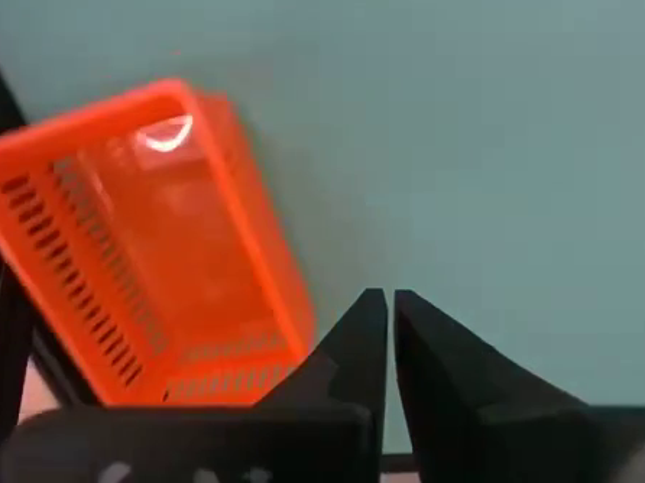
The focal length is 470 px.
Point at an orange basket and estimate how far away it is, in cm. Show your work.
Position in the image: (116, 195)
Opposite edges: (38, 304), (271, 208)
Span in pixels = sqrt((271 - 38)**2 + (304 - 208)**2) = 252 px
Physical span ~ 12.5 cm
Depth = focal length * physical span / span in pixels = 470 * 12.5 / 252 = 23.3 cm
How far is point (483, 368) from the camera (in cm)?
6.8
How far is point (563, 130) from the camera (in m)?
0.204
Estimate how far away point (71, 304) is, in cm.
24.2
